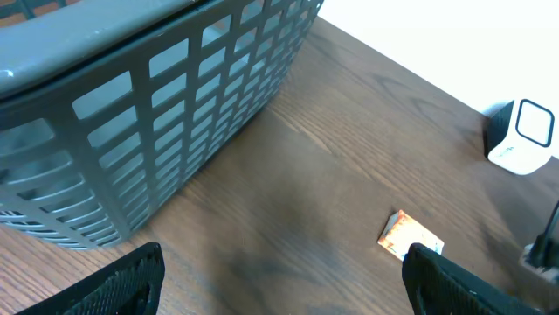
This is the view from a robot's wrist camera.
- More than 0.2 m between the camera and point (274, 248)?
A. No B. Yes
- B
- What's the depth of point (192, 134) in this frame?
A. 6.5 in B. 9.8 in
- B
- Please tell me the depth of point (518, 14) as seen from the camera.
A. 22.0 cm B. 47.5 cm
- B
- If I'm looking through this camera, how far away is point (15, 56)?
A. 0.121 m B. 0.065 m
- B
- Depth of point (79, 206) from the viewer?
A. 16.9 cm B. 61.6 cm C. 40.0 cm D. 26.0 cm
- A
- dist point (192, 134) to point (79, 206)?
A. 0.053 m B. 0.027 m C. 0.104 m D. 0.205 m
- C
